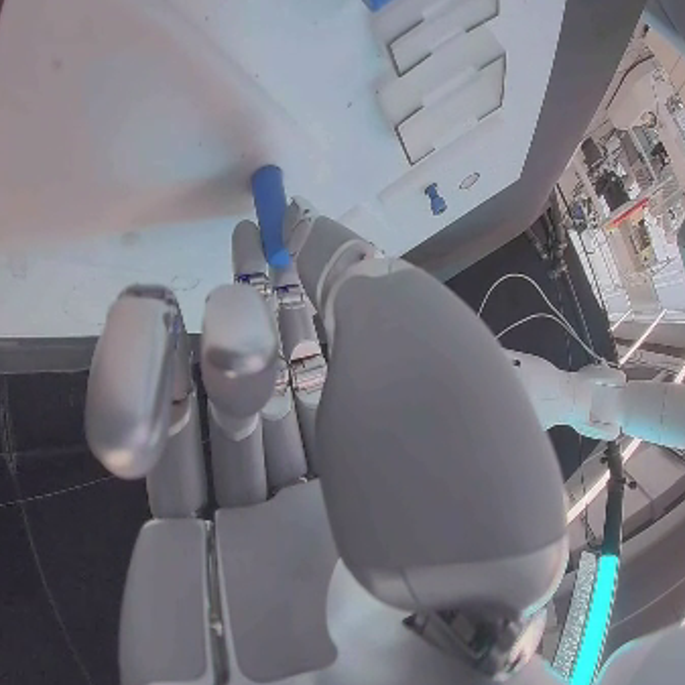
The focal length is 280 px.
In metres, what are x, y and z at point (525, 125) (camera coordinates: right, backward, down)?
(0.163, -0.177, -0.152)

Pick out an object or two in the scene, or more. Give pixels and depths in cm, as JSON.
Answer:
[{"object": "small blue pin", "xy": [269, 210], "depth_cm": 12.1}]

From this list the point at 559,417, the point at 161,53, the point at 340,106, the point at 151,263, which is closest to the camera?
the point at 161,53

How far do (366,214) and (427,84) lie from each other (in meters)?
0.117

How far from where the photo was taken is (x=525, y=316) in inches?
25.73

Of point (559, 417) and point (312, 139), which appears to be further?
point (559, 417)

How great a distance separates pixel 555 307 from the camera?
0.618m

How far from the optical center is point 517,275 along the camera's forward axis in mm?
662

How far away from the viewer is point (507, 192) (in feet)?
1.003

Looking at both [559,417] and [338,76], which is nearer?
[338,76]

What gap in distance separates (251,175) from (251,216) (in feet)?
0.095

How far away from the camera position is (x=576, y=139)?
0.239 metres

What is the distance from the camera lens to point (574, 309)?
0.589 metres

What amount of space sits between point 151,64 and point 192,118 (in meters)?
0.027

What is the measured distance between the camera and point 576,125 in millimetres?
205

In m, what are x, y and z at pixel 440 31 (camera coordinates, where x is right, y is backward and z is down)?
(0.040, -0.080, -0.104)

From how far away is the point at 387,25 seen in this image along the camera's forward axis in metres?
0.080

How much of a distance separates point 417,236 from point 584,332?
2.116 feet
